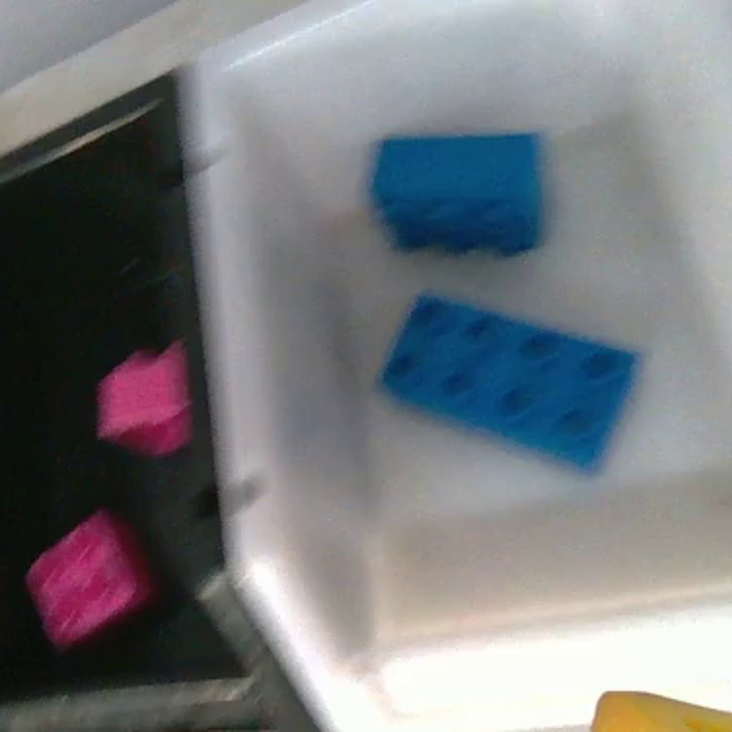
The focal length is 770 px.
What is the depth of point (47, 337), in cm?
30.4
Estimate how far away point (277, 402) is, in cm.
17.9
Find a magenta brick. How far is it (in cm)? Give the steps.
Position in the image: (90, 581)
Edges: (35, 604), (139, 552)
Span in the image = sqrt((139 - 35)^2 + (604 - 552)^2) = 116 px
True span: about 4.0 cm
Depth = focal length * true span / span in the image = 770 * 4.0 / 116 = 26.6 cm
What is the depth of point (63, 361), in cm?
30.2
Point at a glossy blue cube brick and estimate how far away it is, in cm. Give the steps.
Position in the image: (458, 193)
Edges: (372, 194), (542, 194)
Span in the image = 542 - 372 = 170 px
True span: about 4.7 cm
Depth = focal length * true span / span in the image = 770 * 4.7 / 170 = 21.3 cm
